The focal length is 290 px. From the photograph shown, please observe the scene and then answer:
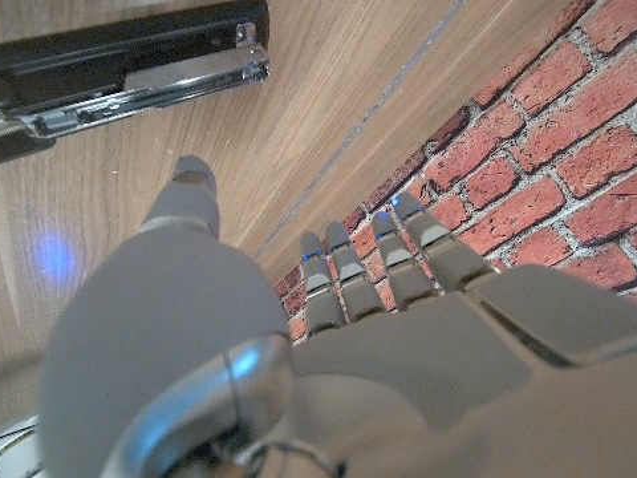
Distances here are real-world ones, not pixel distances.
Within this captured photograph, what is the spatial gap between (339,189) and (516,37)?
33.2cm

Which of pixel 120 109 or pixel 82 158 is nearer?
pixel 120 109

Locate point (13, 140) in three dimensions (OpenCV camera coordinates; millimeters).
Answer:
(-159, -47, 154)

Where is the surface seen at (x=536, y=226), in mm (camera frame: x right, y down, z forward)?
(374, -19, 512)

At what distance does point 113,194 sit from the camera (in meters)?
0.261

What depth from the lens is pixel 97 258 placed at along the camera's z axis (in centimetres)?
32.5

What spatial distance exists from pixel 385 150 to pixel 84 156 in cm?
43.4

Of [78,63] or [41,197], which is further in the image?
[41,197]

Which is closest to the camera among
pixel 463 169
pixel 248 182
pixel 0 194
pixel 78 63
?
pixel 78 63

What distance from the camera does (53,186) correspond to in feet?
0.728

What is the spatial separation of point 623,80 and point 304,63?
469 millimetres

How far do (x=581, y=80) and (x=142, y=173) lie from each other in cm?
59.8

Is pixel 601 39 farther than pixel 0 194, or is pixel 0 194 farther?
pixel 601 39

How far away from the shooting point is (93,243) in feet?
0.986

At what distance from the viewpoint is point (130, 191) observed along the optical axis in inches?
10.63

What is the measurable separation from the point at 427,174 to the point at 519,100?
0.183 m

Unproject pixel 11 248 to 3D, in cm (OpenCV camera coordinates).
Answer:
(-26.0, 0.8, 24.7)

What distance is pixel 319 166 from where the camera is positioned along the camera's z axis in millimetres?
441

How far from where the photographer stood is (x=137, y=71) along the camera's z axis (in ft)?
0.561

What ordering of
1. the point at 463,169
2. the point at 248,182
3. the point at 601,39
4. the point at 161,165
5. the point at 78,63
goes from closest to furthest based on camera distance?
1. the point at 78,63
2. the point at 161,165
3. the point at 248,182
4. the point at 601,39
5. the point at 463,169

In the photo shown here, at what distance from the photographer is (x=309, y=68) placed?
26.9 centimetres

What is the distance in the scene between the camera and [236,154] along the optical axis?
0.312 meters

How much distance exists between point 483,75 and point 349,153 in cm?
25.2
